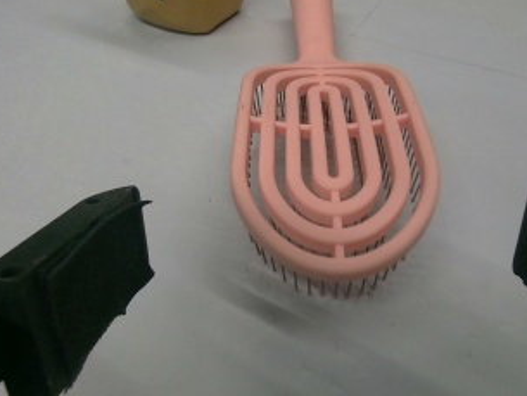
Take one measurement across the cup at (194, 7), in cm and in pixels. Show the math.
Physical size ≈ 7.5 cm
Opposite edges: (130, 7), (239, 7)
Size in the image = 239 − 130 = 109 px
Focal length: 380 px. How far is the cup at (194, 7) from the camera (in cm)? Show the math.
Distance from the camera = focal length × physical size / size in the image = 380 × 7.5 / 109 = 26.1 cm
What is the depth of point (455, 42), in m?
0.25
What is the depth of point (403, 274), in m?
0.14
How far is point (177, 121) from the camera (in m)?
0.20
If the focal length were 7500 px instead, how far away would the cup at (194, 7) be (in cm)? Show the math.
Distance from the camera = focal length × physical size / size in the image = 7500 × 7.5 / 109 = 516.1 cm
